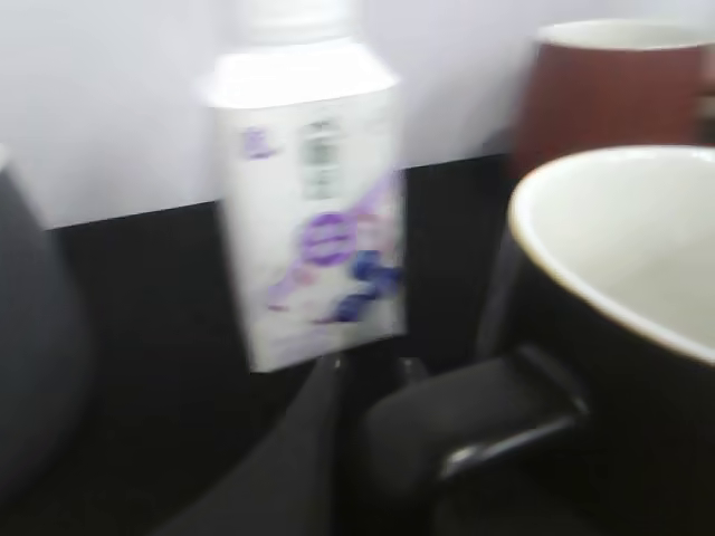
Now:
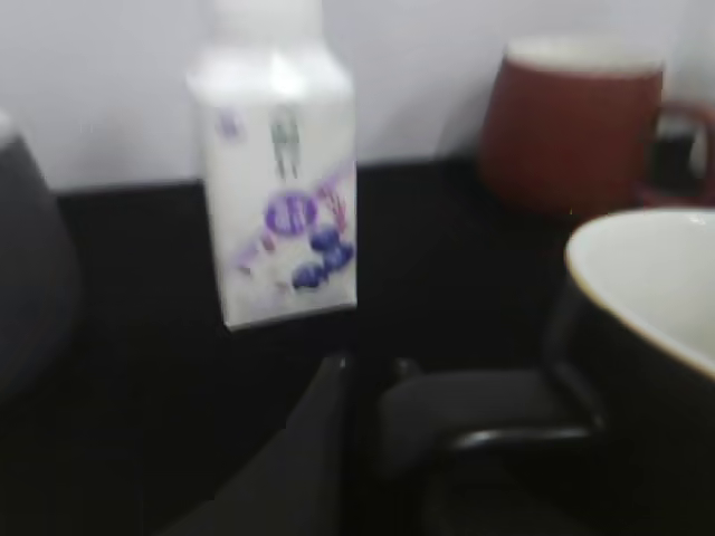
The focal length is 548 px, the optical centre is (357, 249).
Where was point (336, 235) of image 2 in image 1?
[381, 257]
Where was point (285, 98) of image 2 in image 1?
[316, 104]
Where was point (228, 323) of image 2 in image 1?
[261, 366]
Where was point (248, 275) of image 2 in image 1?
[280, 311]
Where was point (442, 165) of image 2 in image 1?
[472, 162]
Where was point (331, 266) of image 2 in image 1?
[376, 293]
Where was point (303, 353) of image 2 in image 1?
[352, 399]
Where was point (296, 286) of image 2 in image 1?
[336, 318]
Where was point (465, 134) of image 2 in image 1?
[494, 126]
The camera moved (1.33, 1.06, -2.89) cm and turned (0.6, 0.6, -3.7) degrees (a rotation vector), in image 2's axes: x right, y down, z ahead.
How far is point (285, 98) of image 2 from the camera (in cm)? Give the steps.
Match in image 1: (316, 104)
Lens distortion: small
Without the rotation = (316, 104) rotated by (-0.6, -0.6, 3.7) degrees = (320, 107)
Disparity in x = 320 - 285 = 35 px
Pixels from centre = 320 - 357 = -37 px
Depth = (focal length * move right - pixels from centre * move ahead) / disparity = (548 * 1.33 - (-37) * (-2.89)) / 35 = (728.84 - 106.93) / 35 = 621.91 / 35 = 17.8 cm
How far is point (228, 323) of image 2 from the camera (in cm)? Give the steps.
Match in image 1: (261, 366)
Lens distortion: small
Without the rotation = (261, 366) rotated by (-0.6, -0.6, 3.7) degrees = (247, 366)
Disparity in y = 366 - 323 = 43 px
Pixels from centre = 366 - 249 = 117 px
Depth = (focal length * move down - pixels from centre * move ahead) / disparity = (548 * 1.06 - 117 * (-2.89)) / 43 = (580.88 - (-338.13)) / 43 = 919.01 / 43 = 21.4 cm
